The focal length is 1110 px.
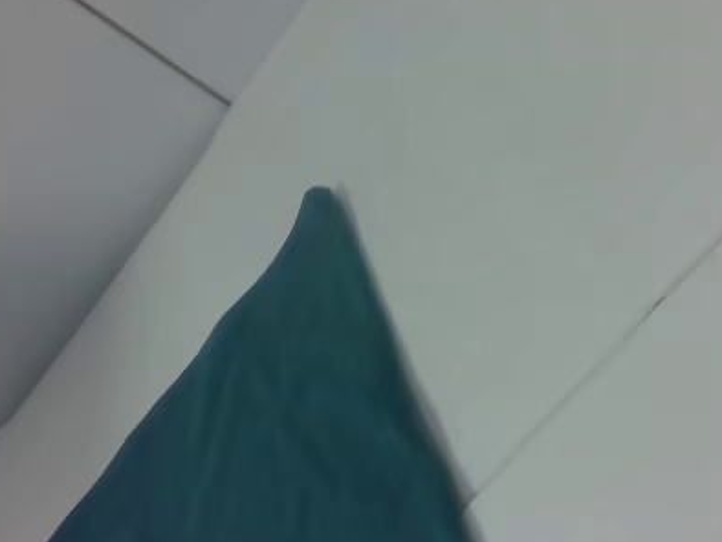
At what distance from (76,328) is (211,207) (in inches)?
8.87

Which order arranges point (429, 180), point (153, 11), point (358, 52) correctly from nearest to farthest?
1. point (429, 180)
2. point (358, 52)
3. point (153, 11)

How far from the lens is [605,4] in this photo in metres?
0.501

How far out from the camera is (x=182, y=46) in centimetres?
89.6

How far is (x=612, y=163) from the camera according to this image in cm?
43.0

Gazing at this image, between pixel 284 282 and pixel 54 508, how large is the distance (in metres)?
0.277

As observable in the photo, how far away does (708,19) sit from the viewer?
429 millimetres

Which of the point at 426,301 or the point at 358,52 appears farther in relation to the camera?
the point at 358,52

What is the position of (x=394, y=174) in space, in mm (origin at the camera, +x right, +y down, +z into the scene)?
(18, -51, 594)

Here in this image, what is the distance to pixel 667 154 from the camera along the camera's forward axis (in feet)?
1.325

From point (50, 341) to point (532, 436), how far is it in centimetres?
69.2

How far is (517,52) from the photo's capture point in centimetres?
54.9

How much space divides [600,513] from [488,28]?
326mm

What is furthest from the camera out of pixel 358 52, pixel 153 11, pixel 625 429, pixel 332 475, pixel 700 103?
pixel 153 11

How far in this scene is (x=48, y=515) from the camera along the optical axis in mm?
778

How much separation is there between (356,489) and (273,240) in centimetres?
26.6

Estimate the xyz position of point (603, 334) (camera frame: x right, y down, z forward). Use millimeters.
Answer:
(83, 22, 380)

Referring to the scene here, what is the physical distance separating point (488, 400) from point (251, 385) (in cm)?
20.8

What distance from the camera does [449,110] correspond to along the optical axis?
57.8 centimetres

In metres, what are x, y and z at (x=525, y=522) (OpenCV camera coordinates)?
(0.054, 0.083, 0.362)

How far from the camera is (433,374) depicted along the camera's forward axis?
0.456 m

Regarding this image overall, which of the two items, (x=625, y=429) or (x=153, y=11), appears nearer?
(x=625, y=429)

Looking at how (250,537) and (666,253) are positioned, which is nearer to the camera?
(666,253)
